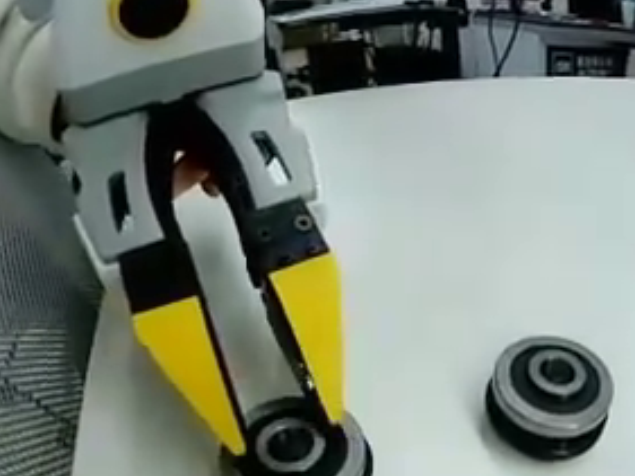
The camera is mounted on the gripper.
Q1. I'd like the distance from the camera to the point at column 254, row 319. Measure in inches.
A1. 8.1 in

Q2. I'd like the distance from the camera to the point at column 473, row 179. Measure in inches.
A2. 12.6 in

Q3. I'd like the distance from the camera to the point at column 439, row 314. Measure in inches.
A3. 7.7 in

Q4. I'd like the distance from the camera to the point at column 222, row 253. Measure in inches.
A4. 10.3 in

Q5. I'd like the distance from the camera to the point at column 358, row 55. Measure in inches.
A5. 135.2 in

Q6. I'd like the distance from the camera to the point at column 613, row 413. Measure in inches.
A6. 5.4 in

